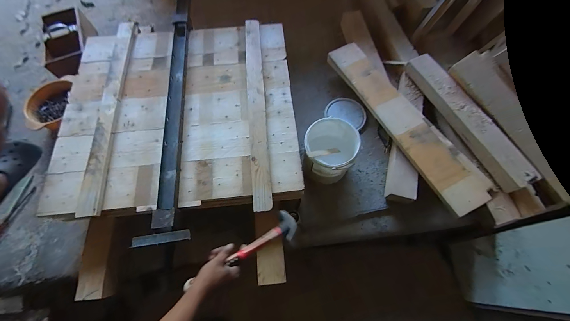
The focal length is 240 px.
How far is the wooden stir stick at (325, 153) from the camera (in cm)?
81.3
